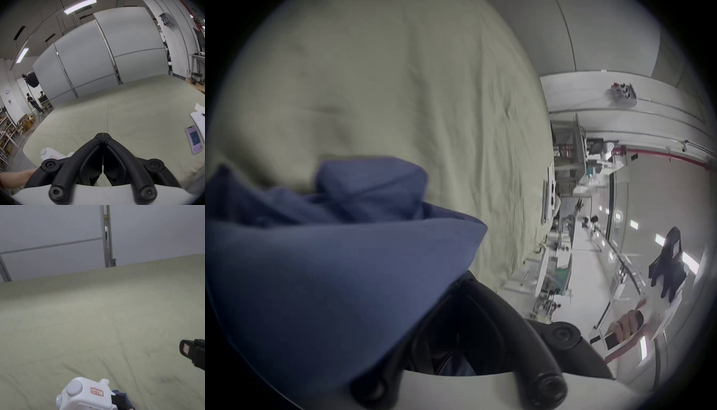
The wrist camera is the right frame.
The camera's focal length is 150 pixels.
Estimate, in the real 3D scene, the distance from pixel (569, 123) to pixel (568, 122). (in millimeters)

21 mm

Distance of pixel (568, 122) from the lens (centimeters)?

137.4 cm

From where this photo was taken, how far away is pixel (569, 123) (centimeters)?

138.1 cm

